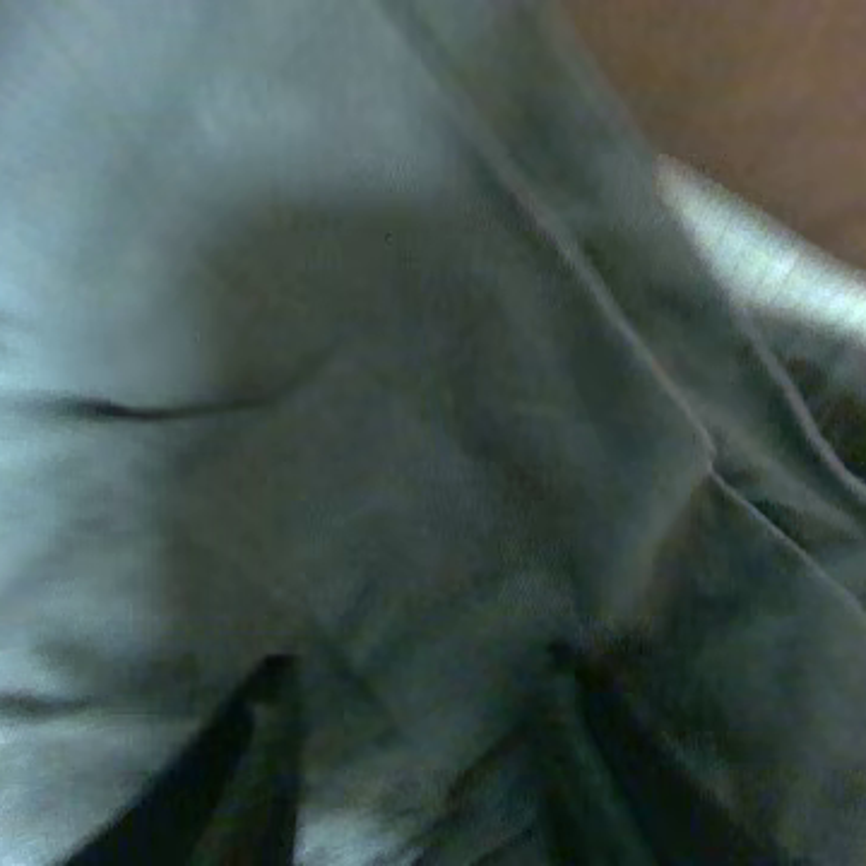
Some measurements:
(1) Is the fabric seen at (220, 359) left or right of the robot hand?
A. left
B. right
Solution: A.
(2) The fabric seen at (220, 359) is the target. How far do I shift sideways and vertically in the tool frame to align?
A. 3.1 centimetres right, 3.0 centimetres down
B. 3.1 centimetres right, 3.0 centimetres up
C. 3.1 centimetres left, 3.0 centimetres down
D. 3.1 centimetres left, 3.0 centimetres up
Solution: D.
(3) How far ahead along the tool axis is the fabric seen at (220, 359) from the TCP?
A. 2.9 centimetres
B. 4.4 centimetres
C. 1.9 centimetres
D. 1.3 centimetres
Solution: B.
